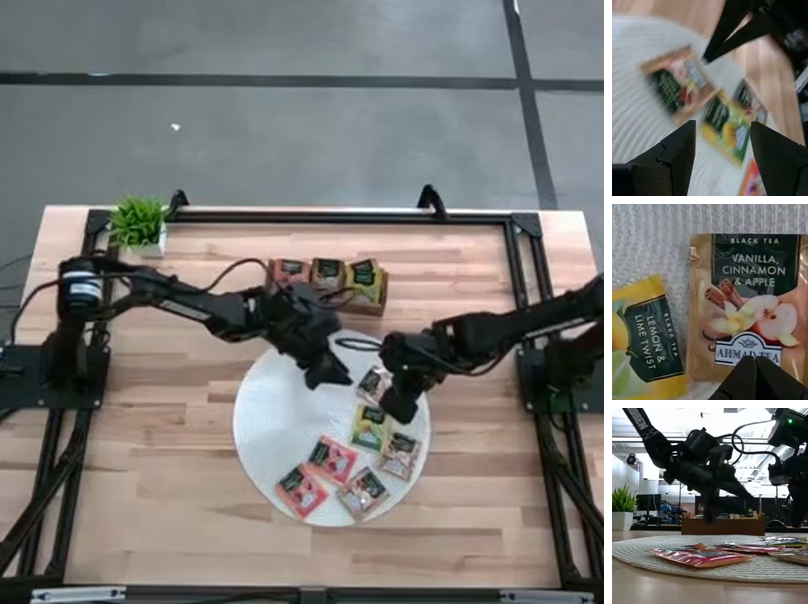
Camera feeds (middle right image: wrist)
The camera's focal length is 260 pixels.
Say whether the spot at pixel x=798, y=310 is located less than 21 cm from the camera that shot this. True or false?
true
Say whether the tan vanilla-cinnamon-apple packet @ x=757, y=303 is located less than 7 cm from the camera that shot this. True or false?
false
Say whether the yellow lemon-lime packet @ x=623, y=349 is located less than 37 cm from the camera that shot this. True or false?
true
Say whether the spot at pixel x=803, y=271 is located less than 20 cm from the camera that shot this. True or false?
true
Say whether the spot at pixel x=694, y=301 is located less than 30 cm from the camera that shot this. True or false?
true
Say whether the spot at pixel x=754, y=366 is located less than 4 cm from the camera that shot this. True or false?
false
